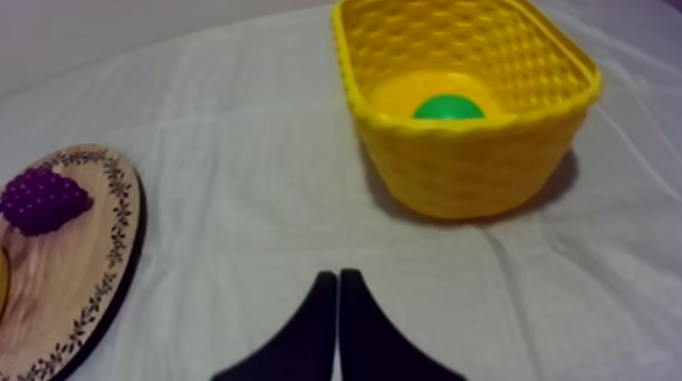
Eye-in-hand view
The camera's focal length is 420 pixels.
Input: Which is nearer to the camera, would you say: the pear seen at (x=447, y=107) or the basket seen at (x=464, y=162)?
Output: The basket
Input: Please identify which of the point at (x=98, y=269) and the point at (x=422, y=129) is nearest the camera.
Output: The point at (x=422, y=129)
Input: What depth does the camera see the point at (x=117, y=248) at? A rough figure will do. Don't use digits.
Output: Thirty centimetres
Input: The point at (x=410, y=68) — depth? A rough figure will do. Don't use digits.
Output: Forty-one centimetres
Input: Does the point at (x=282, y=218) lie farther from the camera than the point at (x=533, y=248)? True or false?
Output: True
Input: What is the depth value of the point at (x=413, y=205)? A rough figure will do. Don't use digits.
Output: Twenty-nine centimetres
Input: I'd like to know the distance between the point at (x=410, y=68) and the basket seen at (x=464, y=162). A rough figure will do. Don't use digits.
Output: Twenty-one centimetres
